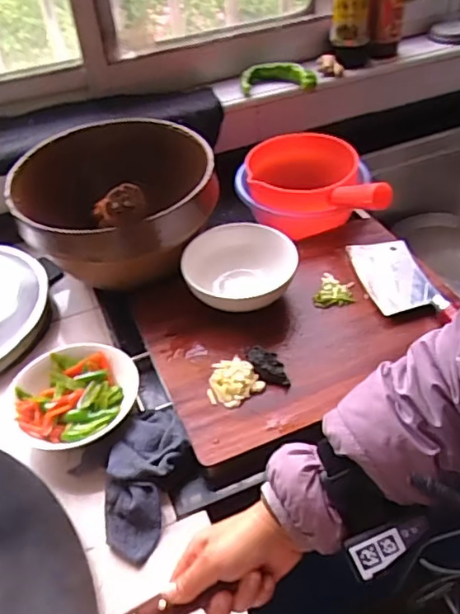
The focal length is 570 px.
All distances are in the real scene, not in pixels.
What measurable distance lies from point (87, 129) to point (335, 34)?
17.99 inches

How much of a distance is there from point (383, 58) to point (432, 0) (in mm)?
190

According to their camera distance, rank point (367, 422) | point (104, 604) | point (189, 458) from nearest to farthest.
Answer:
point (367, 422)
point (104, 604)
point (189, 458)

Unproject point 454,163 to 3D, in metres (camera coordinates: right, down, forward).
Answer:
(0.428, -0.272, 1.090)

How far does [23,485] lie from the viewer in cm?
59.5

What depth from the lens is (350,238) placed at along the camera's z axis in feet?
2.77

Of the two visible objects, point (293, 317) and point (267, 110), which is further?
point (267, 110)

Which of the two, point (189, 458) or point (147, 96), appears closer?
point (189, 458)

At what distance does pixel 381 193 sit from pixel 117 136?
1.335 feet

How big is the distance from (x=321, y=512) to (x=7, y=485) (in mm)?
351

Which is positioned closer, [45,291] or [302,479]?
[302,479]

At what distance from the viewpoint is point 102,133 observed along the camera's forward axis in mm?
872

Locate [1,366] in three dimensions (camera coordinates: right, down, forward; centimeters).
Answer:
(-29.2, 7.6, 72.2)

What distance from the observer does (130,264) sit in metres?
0.72

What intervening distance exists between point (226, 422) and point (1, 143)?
1.845ft

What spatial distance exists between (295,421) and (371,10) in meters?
0.73

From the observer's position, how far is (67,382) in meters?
0.68

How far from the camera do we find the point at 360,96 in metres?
1.04

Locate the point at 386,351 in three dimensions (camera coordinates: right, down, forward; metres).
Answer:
(0.187, 0.054, 0.679)

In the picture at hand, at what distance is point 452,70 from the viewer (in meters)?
1.09

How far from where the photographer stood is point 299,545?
0.43 metres

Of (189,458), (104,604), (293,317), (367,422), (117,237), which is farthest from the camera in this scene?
(293,317)

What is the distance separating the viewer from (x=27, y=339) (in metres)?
0.73
